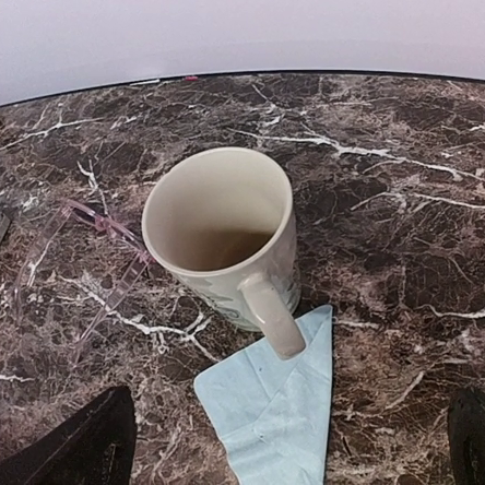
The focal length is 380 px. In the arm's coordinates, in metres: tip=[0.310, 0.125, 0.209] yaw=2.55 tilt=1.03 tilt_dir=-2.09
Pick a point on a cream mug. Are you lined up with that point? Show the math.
Cream mug: pixel (225, 223)
Where the gripper would land if lowered vertically: (321, 432)
Gap right in the picture ≈ -0.063 m
Gap up in the picture ≈ 0.144 m
Picture right, in the arm's axes = (cos(yaw), sin(yaw)) = (cos(2.55), sin(2.55)) = (-0.830, 0.558)
Picture up, in the arm's axes = (-sin(yaw), cos(yaw)) = (-0.558, -0.830)
Move = gap right × picture right + gap up × picture up = -0.063 × (-0.830, 0.558) + 0.144 × (-0.558, -0.830) = (-0.028, -0.155) m
Target = tip + move = (0.310, 0.125) + (-0.028, -0.155) = (0.282, -0.030) m
Distance to move = √((-0.028)² + (-0.155)²) = 0.158 m
Lined up (within 0.02 m)? 0.158 ≥ 0.02, so no
